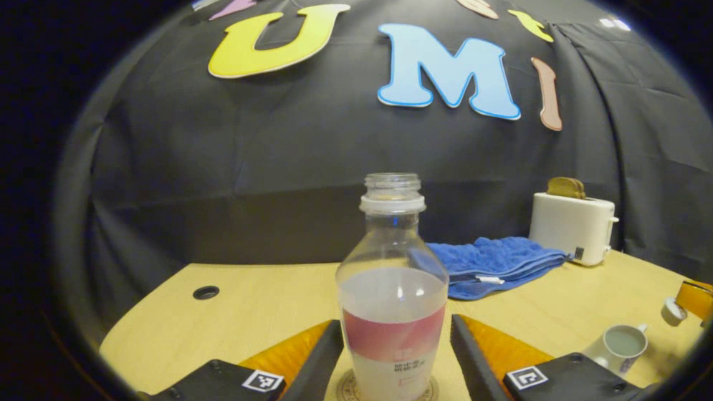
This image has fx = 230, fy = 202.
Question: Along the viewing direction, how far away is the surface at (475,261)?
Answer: The surface at (475,261) sits about 15.0 inches away.

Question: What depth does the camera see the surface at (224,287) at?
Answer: Its depth is about 14.1 inches.

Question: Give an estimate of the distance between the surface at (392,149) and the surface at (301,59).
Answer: ~13.1 inches

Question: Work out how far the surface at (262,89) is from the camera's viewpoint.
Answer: That's 17.0 inches.

